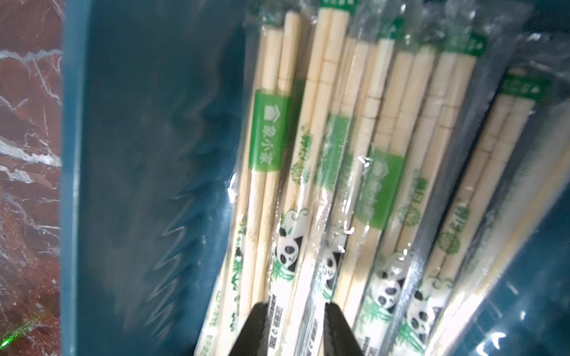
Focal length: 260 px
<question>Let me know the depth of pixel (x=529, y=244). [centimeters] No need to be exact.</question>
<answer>9 cm</answer>
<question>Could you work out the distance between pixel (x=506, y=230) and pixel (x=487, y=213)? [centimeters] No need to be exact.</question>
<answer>1 cm</answer>
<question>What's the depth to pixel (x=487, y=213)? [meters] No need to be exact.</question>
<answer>0.09 m</answer>
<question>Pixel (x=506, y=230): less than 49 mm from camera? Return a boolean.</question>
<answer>false</answer>
